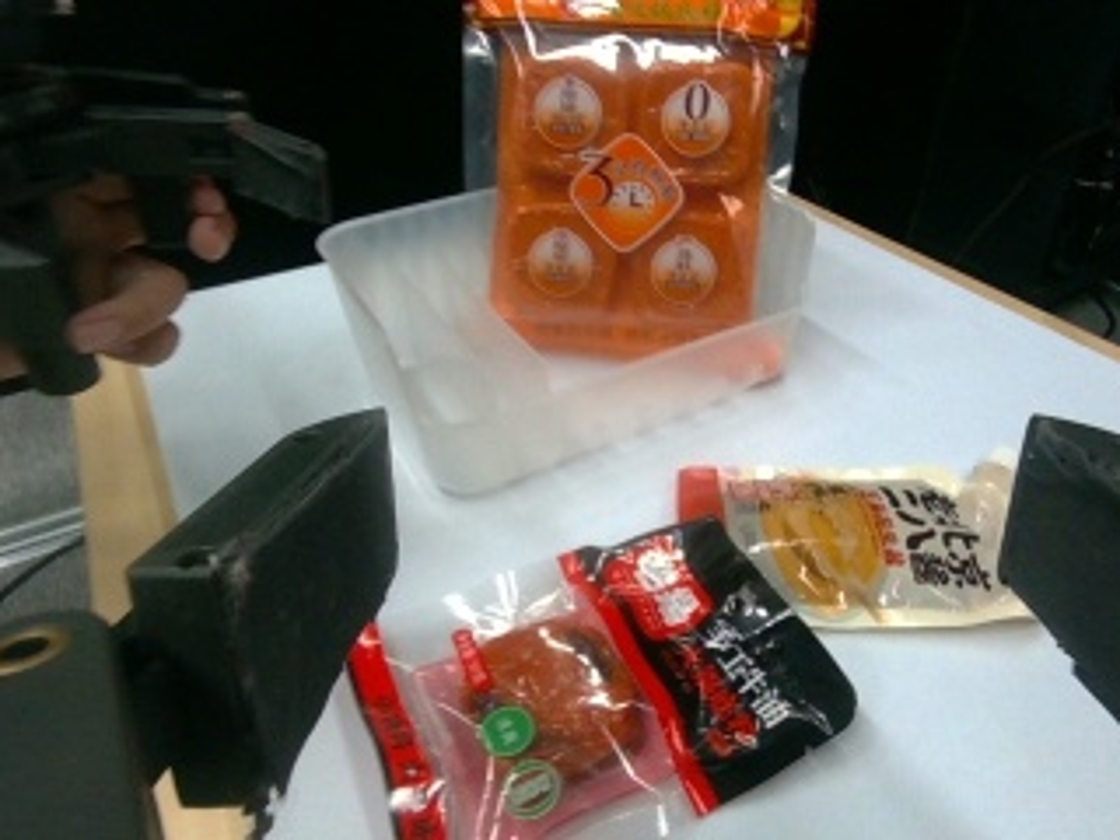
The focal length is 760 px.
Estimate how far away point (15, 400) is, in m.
1.465
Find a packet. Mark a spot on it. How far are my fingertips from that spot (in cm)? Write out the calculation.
Where the fingertips would meet: at (681, 463), depth ≈ 11.2 cm
Packet: at (610, 687), depth ≈ 25.9 cm
Ahead = object depth - fingertip depth = 25.9 - 11.2 = 14.7 cm
Right of the fingertips ≈ -1.2 cm
Down from the fingertips ≈ 8.5 cm
Distance = √(ahead² + right² + down²) = √(14.7² + (-1.2)² + 8.5²) = 17.0 cm
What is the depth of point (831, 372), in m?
0.448
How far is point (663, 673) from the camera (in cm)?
27.1
